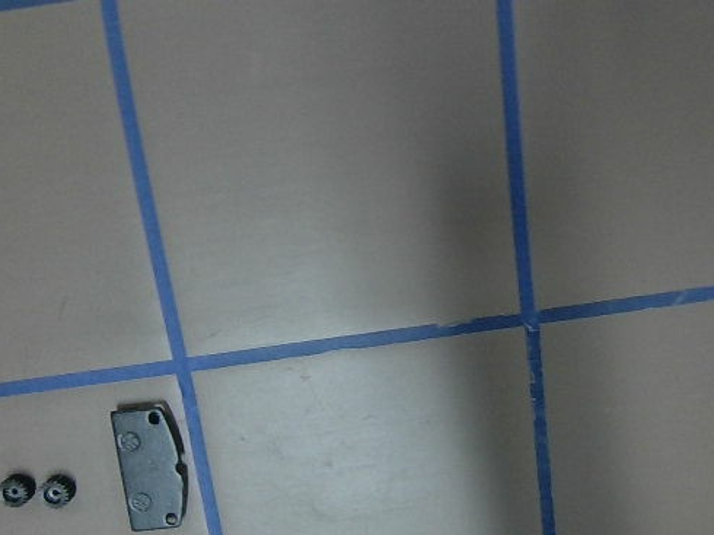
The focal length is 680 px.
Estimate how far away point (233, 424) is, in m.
0.473
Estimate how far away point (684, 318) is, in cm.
46.7
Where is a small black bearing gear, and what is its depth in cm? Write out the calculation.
Location: (16, 489)
Edge pixels: (4, 502), (29, 476)
Span in pixels = √((29 - 4)² + (502 - 476)²) = 36 px
Actual span ≈ 2.5 cm
Depth = focal length · actual span / span in pixels = 680 · 2.5 / 36 = 47.2 cm
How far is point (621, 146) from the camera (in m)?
0.441
